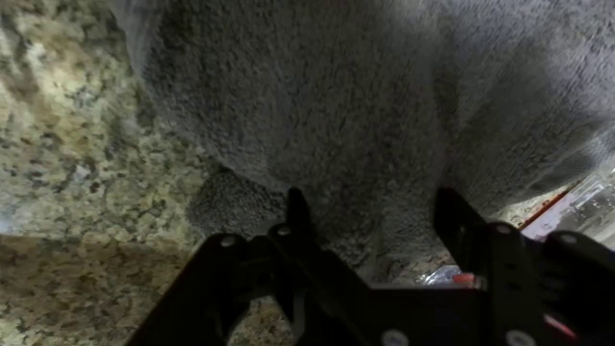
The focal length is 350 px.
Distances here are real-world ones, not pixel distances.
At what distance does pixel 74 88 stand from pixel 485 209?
19.5cm

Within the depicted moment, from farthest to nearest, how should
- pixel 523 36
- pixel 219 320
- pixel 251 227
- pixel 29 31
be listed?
pixel 251 227, pixel 523 36, pixel 29 31, pixel 219 320

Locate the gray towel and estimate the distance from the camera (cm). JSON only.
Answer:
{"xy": [308, 105], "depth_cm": 14.6}

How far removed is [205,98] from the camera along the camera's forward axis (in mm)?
144

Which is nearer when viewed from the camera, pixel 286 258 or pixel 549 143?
pixel 286 258

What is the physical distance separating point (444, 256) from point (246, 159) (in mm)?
229

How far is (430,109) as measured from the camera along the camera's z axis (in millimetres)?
154

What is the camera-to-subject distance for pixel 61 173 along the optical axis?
0.17m

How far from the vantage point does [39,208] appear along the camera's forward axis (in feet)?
0.59

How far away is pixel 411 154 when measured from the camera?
0.15m

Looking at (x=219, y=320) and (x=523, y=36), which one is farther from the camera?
(x=523, y=36)

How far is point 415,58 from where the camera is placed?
0.15 m

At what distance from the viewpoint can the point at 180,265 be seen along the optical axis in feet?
0.76

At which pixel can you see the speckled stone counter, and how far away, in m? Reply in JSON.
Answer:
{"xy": [91, 168], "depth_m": 0.175}

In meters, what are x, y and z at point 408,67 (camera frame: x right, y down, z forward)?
(0.042, -0.045, 0.149)

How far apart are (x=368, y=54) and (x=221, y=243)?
9.4 cm

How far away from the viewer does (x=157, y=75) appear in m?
0.14

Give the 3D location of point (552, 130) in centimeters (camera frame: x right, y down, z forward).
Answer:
(11.1, -2.0, 16.1)

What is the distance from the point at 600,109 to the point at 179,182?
209 mm
